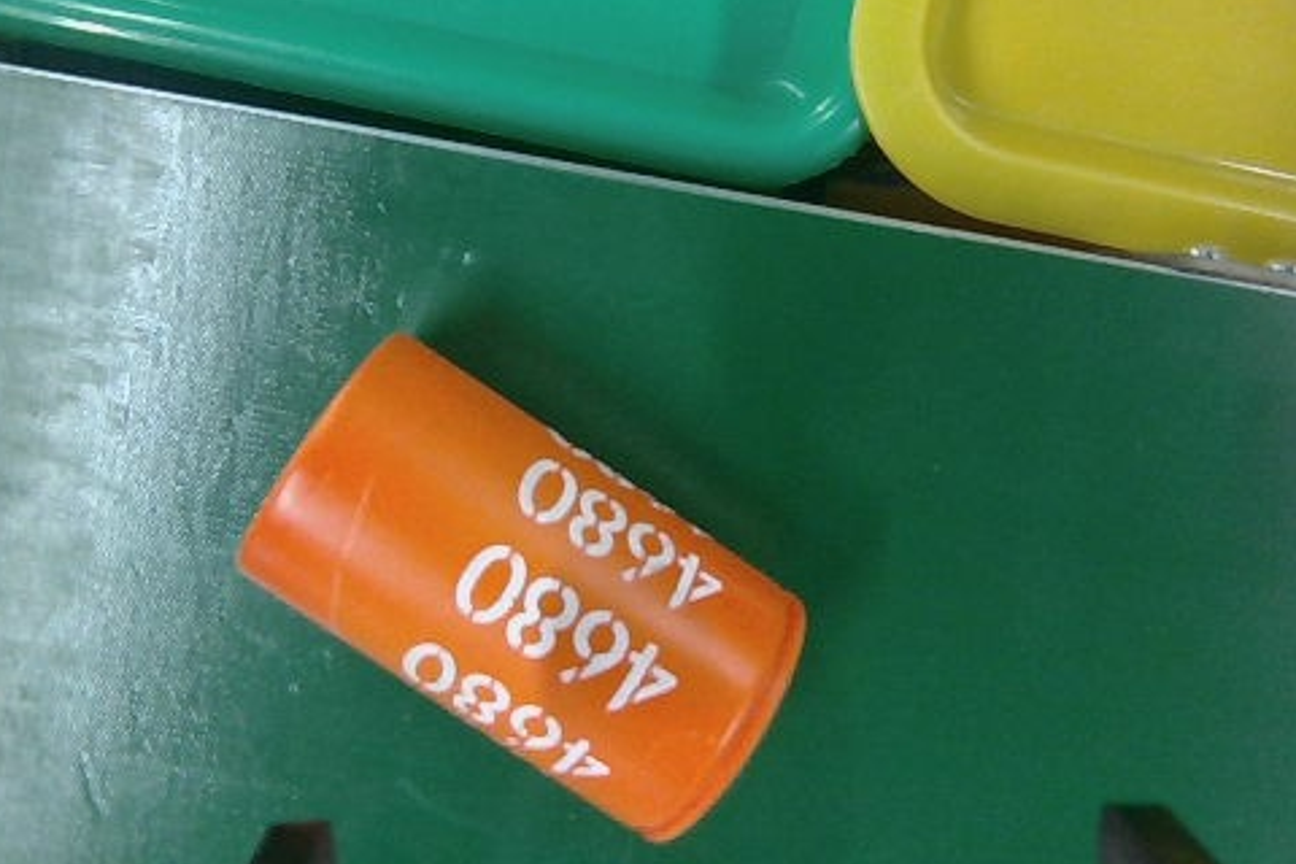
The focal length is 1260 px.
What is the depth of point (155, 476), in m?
0.220
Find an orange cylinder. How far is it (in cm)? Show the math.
Location: (433, 525)
Endpoints: (304, 440), (756, 741)
Size in the image = √((756 − 304)² + (741 − 440)²) = 543 px
Real size ≈ 8.1 cm
Depth = focal length × real size ÷ size in the image = 1260 × 8.1 ÷ 543 = 18.8 cm
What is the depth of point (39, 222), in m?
0.215
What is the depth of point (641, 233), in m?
0.215
